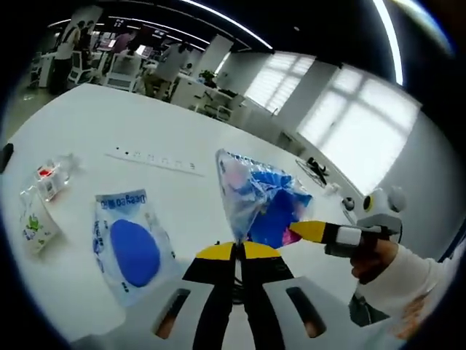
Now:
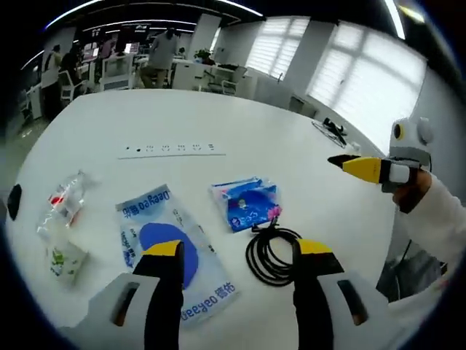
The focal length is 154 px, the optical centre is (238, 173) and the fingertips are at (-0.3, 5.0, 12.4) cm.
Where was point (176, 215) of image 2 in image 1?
[147, 219]
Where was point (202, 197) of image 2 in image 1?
[173, 210]
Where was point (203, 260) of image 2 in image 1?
[164, 264]
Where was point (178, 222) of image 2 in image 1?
[147, 225]
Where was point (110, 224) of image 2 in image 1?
[86, 210]
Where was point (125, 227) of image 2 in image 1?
[100, 217]
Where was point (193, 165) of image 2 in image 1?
[172, 179]
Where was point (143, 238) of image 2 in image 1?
[113, 231]
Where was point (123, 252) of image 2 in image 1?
[93, 239]
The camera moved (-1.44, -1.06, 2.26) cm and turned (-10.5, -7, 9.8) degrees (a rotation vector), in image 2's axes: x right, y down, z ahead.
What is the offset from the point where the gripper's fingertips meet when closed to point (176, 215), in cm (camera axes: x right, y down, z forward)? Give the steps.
Same point in image 1: (147, 219)
Lens distortion: too large to triangulate
Depth ≈ 23.5 cm
Right of the camera ≈ -10.2 cm
Down from the camera ≈ 6.9 cm
Offset = (right, down, depth) - fingertips = (-10.2, 6.9, 23.5) - (-0.3, 5.0, 12.4) = (-9.9, 1.9, 11.1) cm
Would closing now pinch that exact spot? no
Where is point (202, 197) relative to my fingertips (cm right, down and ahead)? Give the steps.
Same point in image 1: (173, 210)
Lens distortion: too large to triangulate
Depth ≈ 29.2 cm
Right of the camera ≈ -7.1 cm
Down from the camera ≈ 4.7 cm
Offset = (right, down, depth) - fingertips = (-7.1, 4.7, 29.2) - (-0.3, 5.0, 12.4) = (-6.8, -0.3, 16.8) cm
Would closing now pinch that exact spot? no
